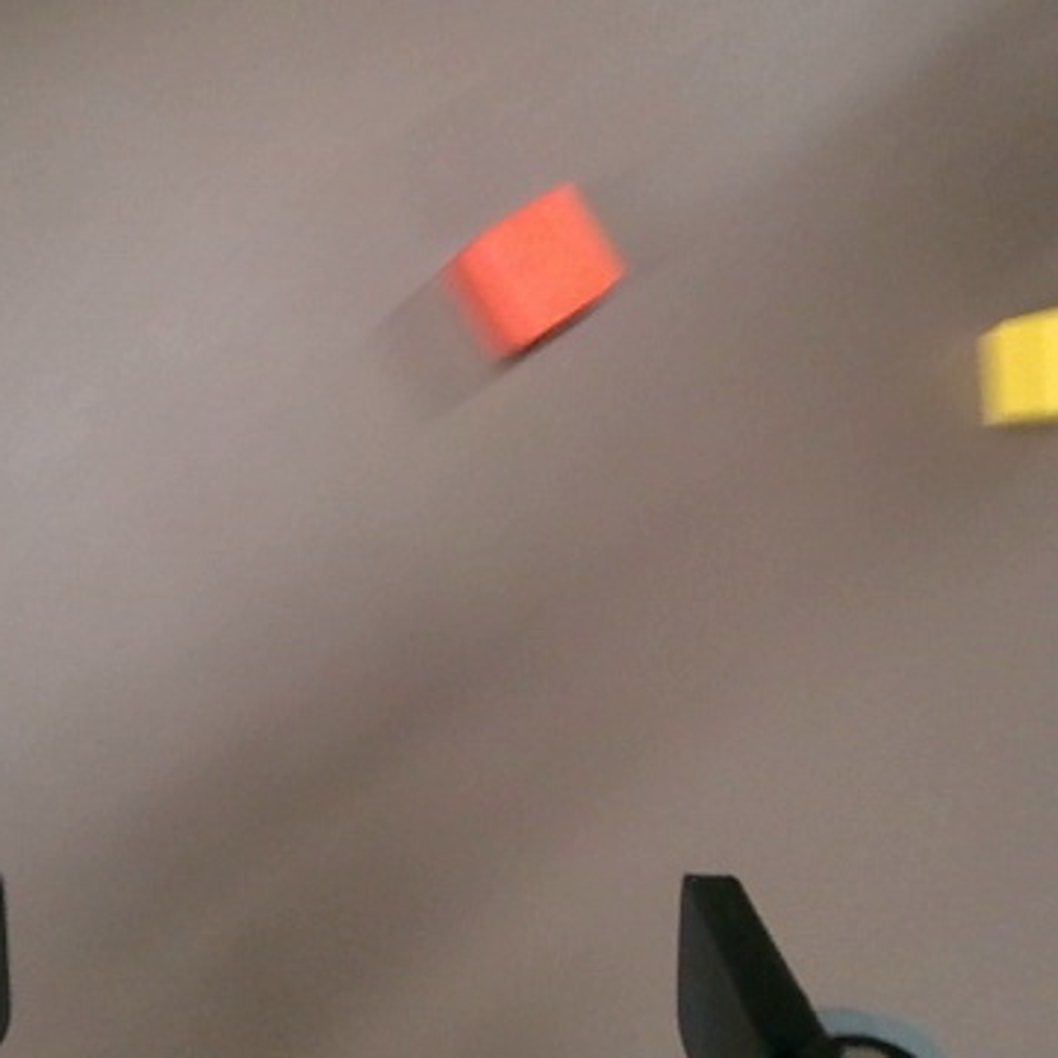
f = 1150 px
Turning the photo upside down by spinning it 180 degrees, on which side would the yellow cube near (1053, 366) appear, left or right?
left
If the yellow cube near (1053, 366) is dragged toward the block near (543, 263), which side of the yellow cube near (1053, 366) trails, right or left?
right
